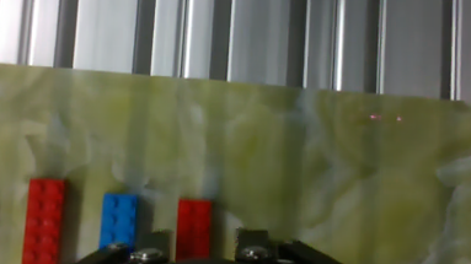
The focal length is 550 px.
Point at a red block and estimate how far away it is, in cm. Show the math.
Pixel: (46, 189)
Opposite edges: (25, 228), (59, 232)
Apparent size = √((59 − 25)² + (232 − 228)²) = 34 px
True size ≈ 1.6 cm
Depth = focal length × true size ÷ apparent size = 550 × 1.6 ÷ 34 = 25.9 cm
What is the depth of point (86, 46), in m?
0.280
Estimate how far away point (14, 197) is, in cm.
27.0
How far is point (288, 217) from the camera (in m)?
0.273
